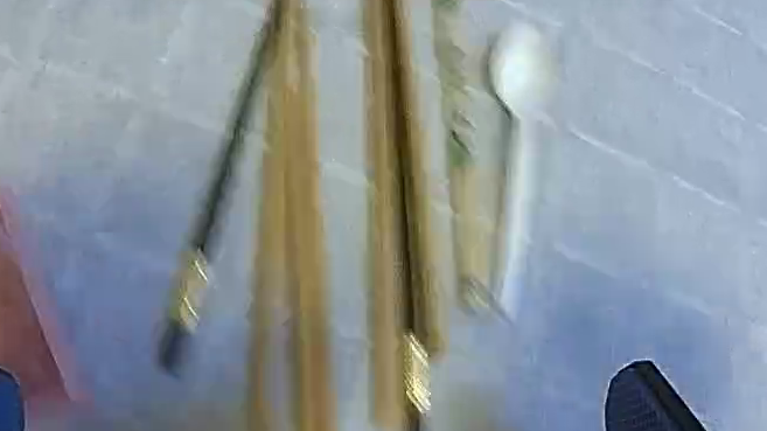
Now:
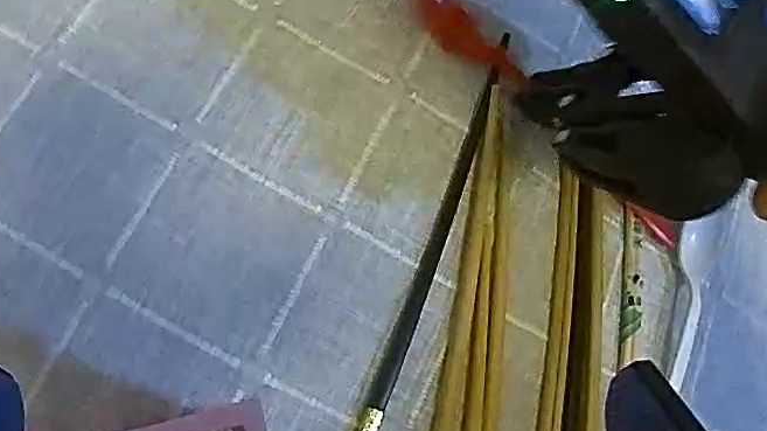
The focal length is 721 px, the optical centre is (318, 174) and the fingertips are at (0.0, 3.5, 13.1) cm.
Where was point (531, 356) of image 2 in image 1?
[355, 202]
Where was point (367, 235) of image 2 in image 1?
[176, 113]
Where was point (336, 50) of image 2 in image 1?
out of view
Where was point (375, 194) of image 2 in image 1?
[182, 78]
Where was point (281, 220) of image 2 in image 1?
[100, 110]
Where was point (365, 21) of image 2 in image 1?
out of view
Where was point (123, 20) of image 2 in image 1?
out of view
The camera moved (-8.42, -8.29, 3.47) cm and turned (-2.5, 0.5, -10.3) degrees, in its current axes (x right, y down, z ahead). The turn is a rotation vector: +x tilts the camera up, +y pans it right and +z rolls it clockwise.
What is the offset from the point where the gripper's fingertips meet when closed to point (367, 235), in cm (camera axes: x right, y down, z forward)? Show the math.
In image 1: (176, 113)
Lens distortion: small
With the camera's turn undone = (176, 113) rotated by (2.5, -0.5, 10.3) degrees = (185, 56)
Shift in x = 185 - 367 = -182 px
Pixels from centre = 185 - 318 = -133 px
Depth = (focal length * move right - pixels from centre * move ahead) / shift = (721 * (-8.42) - (-133) * 3.47) / (-182) = (-6070.82 - (-461.51)) / (-182) = -5609.31 / (-182) = 30.8 cm
Right of the camera = (x - centre x) * depth / focal length = (367 - 318) * 30.8 / 721 = 2.1 cm
Down from the camera = (y - centre y) * depth / focal length = (235 - 174) * 30.8 / 721 = 2.6 cm
Offset = (right, down, depth) - fingertips = (2.1, 2.6, 30.8) - (0.0, 3.5, 13.1) = (2.1, -0.9, 17.7) cm
Between the fingers? no
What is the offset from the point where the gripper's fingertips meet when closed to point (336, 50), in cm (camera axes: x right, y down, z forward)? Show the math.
In image 1: out of view, so can't triangulate
Depth ≈ 33.3 cm
Right of the camera = (x - centre x) * depth / focal length = (336 - 318) * 33.3 / 721 = 0.8 cm
Down from the camera = (y - centre y) * depth / focal length = (50 - 174) * 33.3 / 721 = -5.7 cm
Offset = (right, down, depth) - fingertips = (0.8, -5.7, 33.3) - (0.0, 3.5, 13.1) = (0.8, -9.2, 20.2) cm
Between the fingers? no
